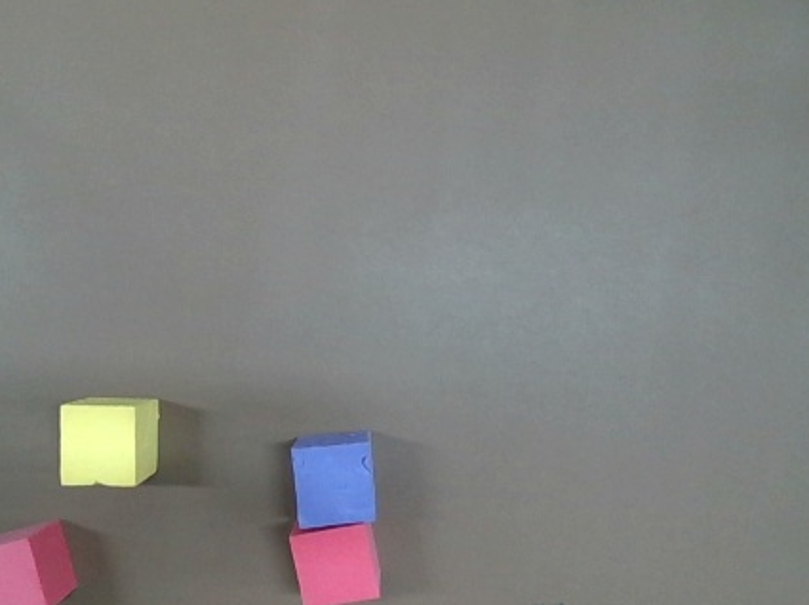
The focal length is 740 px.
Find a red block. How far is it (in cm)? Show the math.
Position in the image: (334, 564)
Edges: (296, 571), (378, 557)
Size in pixels = √((378 - 296)² + (571 - 557)²) = 83 px
Actual size ≈ 6.3 cm
Depth = focal length · actual size / size in pixels = 740 · 6.3 / 83 = 56.2 cm
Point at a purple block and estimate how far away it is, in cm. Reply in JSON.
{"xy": [334, 482], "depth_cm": 55.7}
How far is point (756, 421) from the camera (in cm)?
60.3
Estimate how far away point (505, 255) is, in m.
0.605
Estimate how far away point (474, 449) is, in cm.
61.0
